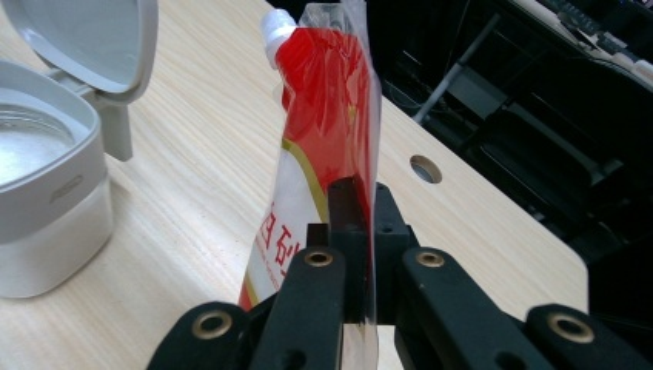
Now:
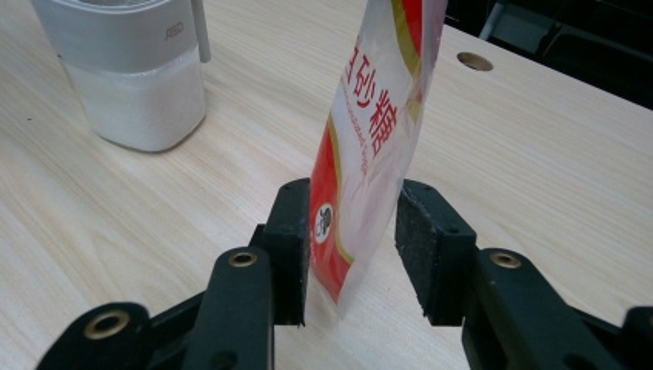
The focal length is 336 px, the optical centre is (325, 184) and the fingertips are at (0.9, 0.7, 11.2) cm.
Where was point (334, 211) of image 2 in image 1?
out of view
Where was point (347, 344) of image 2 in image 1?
out of view
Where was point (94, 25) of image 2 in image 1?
out of view
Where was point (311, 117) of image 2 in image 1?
[239, 240]
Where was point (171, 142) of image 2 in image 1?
[52, 284]
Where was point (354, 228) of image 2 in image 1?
out of view
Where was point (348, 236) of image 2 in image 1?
out of view
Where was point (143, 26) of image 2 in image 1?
[23, 200]
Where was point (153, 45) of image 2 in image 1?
[34, 212]
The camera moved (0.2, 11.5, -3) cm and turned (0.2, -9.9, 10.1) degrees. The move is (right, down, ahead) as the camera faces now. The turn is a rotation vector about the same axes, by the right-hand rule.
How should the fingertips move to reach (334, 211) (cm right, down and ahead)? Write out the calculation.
Match in image 1: out of view, so can't triangulate
Depth by eye ≈ 16.1 cm
Right of the camera = (x − centre x) × depth / focal length = (334 − 325) × 16.1 / 336 = 0.4 cm
Down from the camera = (y − centre y) × depth / focal length = (211 − 184) × 16.1 / 336 = 1.3 cm
From the fingertips = (right, down, depth) − fingertips = (0.4, 1.3, 16.1) − (0.9, 0.7, 11.2) = (-0.5, 0.6, 4.9) cm
Is that point where the fingertips would close? no
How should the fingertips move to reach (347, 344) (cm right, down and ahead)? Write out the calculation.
Match in image 1: out of view, so can't triangulate
Depth by eye ≈ 18.0 cm
Right of the camera = (x − centre x) × depth / focal length = (347 − 325) × 18.0 / 336 = 1.2 cm
Down from the camera = (y − centre y) × depth / focal length = (344 − 184) × 18.0 / 336 = 8.6 cm
From the fingertips = (right, down, depth) − fingertips = (1.2, 8.6, 18.0) − (0.9, 0.7, 11.2) = (0.3, 7.9, 6.8) cm
Is that point where the fingertips would close? no
